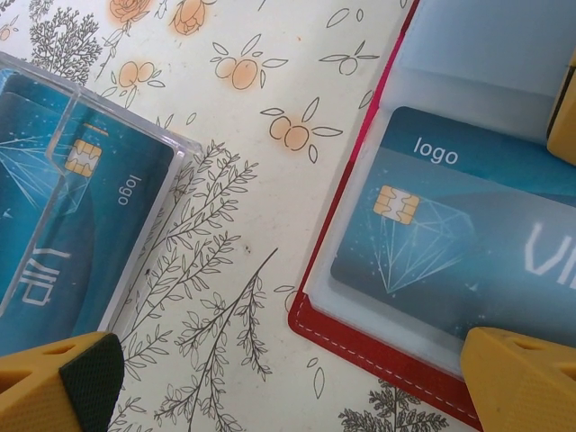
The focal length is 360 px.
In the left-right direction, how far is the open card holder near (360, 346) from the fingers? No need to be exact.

Right 21 mm

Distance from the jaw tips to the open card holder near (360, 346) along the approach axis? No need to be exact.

10 mm

